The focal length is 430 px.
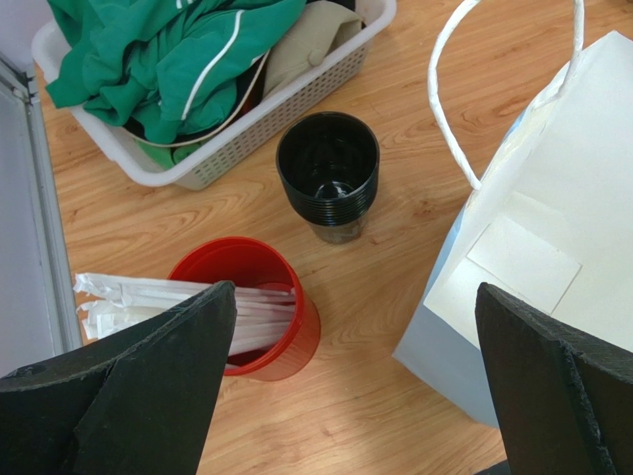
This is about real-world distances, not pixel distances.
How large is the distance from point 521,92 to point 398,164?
0.195 m

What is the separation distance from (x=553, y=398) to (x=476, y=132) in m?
0.494

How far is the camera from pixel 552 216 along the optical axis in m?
0.427

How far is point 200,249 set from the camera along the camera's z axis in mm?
350

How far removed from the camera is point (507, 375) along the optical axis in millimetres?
112

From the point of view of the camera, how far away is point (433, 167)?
515 mm

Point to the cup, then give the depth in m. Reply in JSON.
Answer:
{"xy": [328, 176], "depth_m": 0.446}

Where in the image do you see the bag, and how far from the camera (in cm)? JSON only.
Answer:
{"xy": [622, 227], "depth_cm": 35.2}

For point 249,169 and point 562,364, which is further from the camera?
point 249,169

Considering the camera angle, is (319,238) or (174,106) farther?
(319,238)

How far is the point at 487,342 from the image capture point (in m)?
0.130

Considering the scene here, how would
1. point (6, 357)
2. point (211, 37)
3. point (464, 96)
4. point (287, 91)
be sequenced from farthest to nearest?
1. point (464, 96)
2. point (6, 357)
3. point (287, 91)
4. point (211, 37)

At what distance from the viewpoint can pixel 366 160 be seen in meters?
0.397

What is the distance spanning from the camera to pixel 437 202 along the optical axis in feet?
1.637

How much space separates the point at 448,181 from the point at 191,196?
312mm

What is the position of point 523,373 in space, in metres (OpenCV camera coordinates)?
(0.052, 0.034, 0.102)

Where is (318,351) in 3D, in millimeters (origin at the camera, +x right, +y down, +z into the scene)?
(3, 122, 457)

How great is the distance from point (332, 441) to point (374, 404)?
55 millimetres

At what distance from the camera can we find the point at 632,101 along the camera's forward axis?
26.1cm
